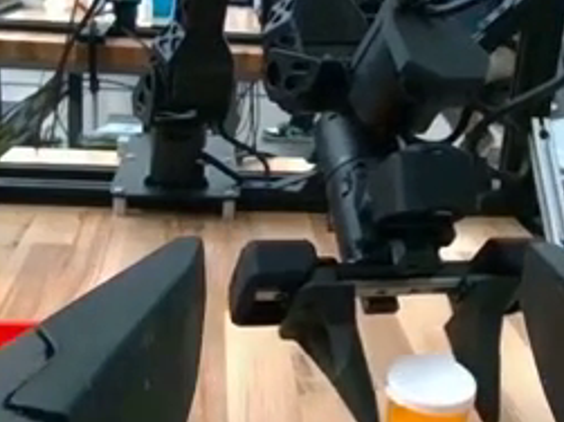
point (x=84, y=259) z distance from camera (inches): 24.8
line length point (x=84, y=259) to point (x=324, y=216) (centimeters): 25.0
